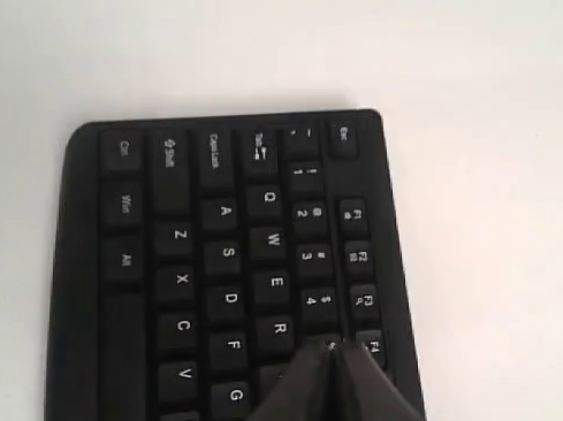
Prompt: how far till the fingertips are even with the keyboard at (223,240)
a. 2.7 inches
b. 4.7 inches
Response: b

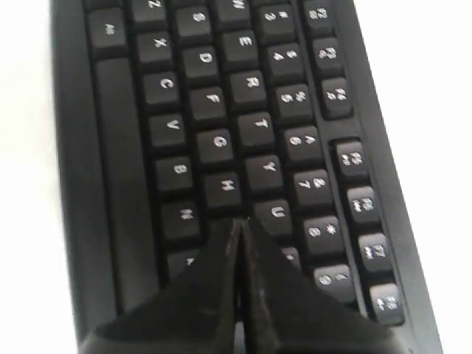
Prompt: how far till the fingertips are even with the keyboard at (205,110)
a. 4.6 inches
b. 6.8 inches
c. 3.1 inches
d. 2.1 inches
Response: d

